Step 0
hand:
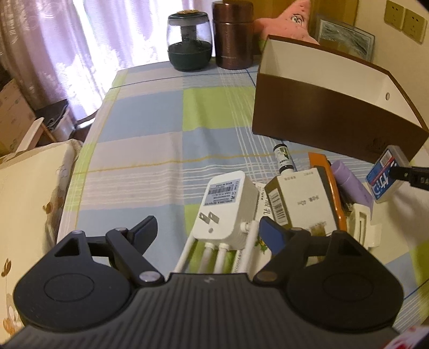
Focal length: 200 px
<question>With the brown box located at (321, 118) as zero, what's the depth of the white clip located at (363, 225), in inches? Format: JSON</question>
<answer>{"result_in": -2.5}</answer>
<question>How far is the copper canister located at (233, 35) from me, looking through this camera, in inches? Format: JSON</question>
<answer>{"result_in": 16.5}</answer>
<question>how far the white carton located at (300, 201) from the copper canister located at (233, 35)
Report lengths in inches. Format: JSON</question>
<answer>{"result_in": 17.3}</answer>
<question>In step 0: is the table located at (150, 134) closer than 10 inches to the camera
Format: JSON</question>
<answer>{"result": false}</answer>
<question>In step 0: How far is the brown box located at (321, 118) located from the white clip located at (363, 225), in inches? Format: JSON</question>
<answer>{"result_in": 6.7}</answer>
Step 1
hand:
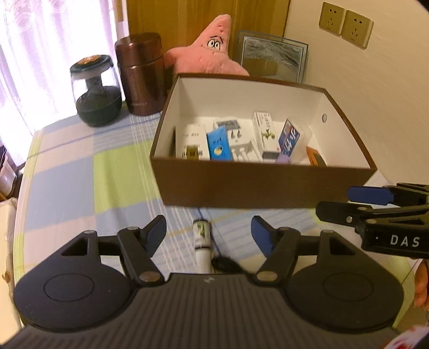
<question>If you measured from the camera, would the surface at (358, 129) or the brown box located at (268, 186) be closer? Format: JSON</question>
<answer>{"result": "brown box located at (268, 186)"}</answer>
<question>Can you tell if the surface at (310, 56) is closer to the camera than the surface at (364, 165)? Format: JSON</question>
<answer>{"result": false}</answer>
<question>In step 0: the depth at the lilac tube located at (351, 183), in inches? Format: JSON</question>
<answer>{"result_in": 8.9}</answer>
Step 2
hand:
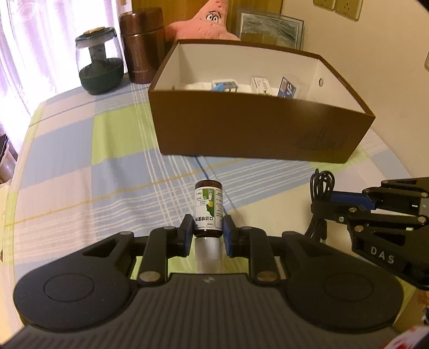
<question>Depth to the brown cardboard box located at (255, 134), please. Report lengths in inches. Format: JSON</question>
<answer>{"result_in": 10.7}</answer>
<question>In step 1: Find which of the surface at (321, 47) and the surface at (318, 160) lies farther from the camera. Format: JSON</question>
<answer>{"result": "surface at (321, 47)"}</answer>
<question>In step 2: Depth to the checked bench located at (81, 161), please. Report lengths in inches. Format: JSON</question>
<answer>{"result_in": 11.7}</answer>
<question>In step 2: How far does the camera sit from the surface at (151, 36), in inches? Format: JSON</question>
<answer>{"result_in": 14.7}</answer>
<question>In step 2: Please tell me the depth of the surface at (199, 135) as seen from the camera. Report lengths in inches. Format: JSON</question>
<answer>{"result_in": 10.9}</answer>
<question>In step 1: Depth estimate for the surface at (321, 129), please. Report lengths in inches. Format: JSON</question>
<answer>{"result_in": 16.2}</answer>
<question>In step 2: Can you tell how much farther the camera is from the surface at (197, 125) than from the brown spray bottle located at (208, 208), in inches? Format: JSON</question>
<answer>{"result_in": 4.6}</answer>
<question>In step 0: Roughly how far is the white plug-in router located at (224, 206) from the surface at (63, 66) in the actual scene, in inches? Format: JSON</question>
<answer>{"result_in": 67.1}</answer>
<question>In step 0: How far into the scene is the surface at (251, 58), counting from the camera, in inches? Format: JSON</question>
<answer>{"result_in": 19.3}</answer>
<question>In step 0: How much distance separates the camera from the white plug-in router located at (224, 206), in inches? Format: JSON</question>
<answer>{"result_in": 8.2}</answer>
